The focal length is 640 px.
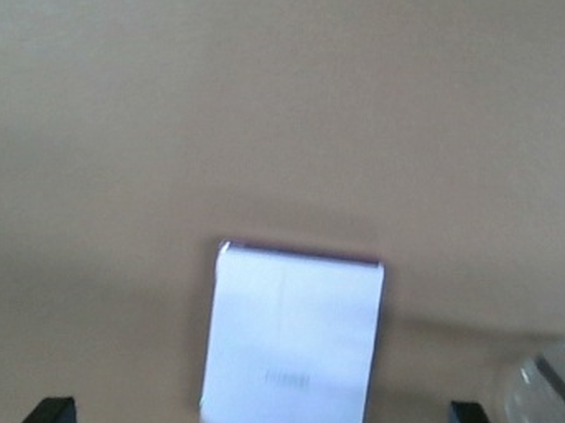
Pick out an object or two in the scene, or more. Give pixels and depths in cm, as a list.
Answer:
- phone (292,343): 29.0 cm

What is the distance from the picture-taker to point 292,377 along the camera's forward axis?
0.960ft

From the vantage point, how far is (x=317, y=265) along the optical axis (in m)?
0.285

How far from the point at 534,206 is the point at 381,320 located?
0.088 m

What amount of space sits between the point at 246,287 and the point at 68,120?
113 millimetres

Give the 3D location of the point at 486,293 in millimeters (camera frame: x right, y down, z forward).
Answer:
(96, 38, 296)

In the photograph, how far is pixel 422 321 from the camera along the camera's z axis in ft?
0.984

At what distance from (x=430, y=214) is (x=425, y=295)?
0.125 feet

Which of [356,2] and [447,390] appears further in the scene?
[447,390]

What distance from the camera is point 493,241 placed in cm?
29.2

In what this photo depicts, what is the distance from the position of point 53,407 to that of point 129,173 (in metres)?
0.167

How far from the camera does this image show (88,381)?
31.3 centimetres

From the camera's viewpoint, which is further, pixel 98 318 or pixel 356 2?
pixel 98 318

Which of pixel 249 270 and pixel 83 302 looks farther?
pixel 83 302

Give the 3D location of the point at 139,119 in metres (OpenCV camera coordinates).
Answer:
(-0.066, -0.043, 0.295)

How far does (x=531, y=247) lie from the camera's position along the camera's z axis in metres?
0.291

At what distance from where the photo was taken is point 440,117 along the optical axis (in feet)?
0.939

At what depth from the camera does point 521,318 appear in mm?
296
